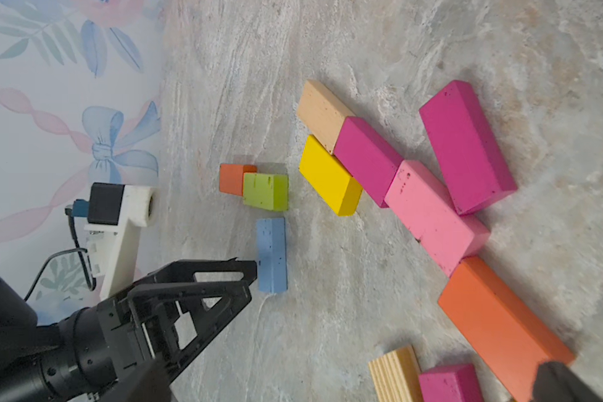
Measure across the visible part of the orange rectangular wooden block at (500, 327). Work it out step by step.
True size ≈ 3.3 cm
Edges: (476, 351), (525, 304)
Size in the image = √((525 - 476)² + (351 - 304)²) = 68 px
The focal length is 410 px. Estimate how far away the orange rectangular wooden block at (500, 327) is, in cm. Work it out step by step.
Distance = focal length · true size / size in the image = 410 · 3.3 / 68 = 19.9 cm
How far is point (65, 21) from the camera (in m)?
0.677
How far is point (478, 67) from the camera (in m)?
0.230
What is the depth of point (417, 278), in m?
0.256
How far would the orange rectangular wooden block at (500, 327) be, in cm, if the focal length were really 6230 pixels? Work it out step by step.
Distance = focal length · true size / size in the image = 6230 · 3.3 / 68 = 302.3 cm
